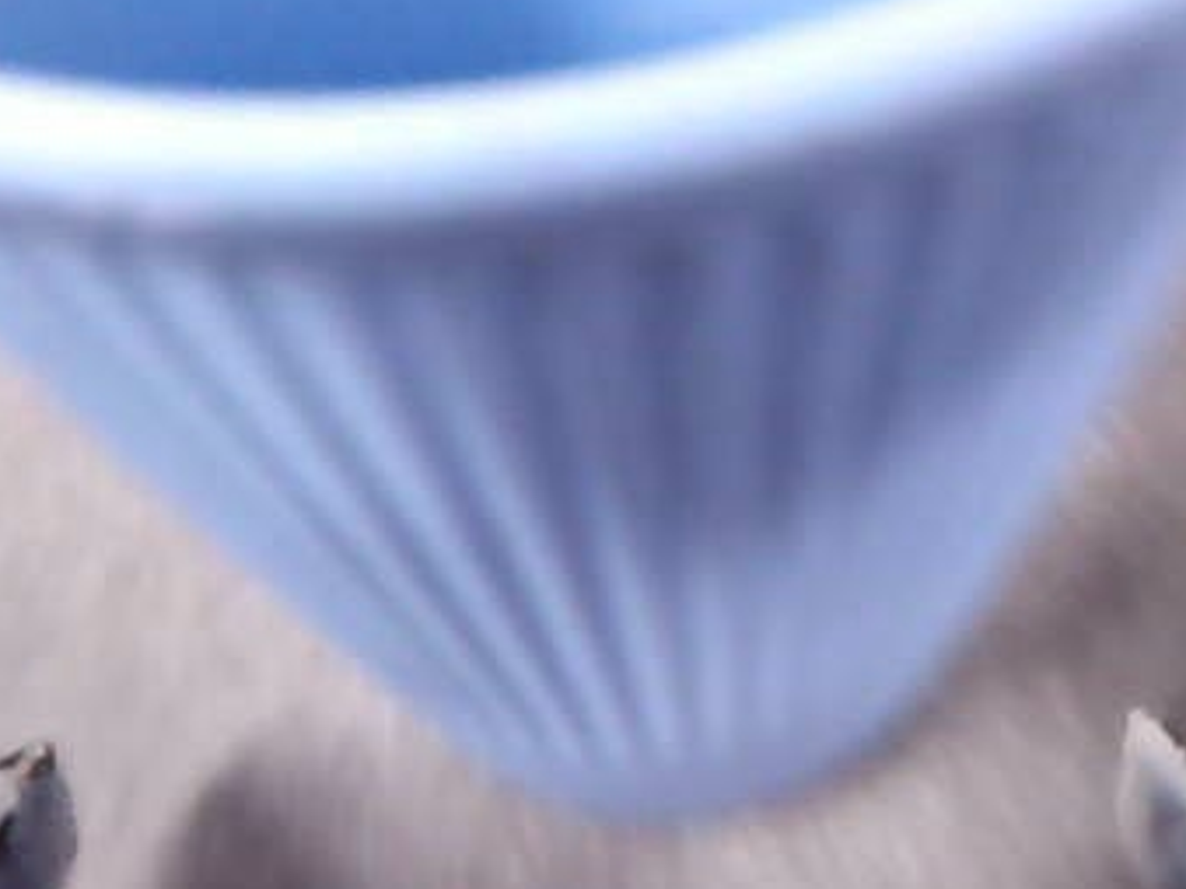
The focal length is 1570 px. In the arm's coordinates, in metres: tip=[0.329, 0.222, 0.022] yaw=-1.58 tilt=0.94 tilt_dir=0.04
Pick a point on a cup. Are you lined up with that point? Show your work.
Cup: pixel (582, 313)
Where the gripper would land, going straight down: (607, 790)
Error right in the picture ≈ 0.004 m
Error up in the picture ≈ -0.020 m, ignoring height (the point only appears above the landing spot because of the viewpoint)
Picture right, in the arm's axes = (cos(yaw), sin(yaw)) = (cos(-1.58), sin(-1.58)) = (-0.009, -1.000)
Picture up, in the arm's axes = (-sin(yaw), cos(yaw)) = (1.000, -0.009)
Move = error right × picture right + error up × picture up = 0.004 × (-0.009, -1.000) + (-0.020) × (1.000, -0.009) = (-0.020, -0.004) m
Target = tip + move = (0.329, 0.222) + (-0.020, -0.004) = (0.309, 0.218) m
Length of the move = √((-0.020)² + (-0.004)²) = 0.02040 m
Lined up (within 0.02 m)? 0.02040 ≥ 0.02, so no
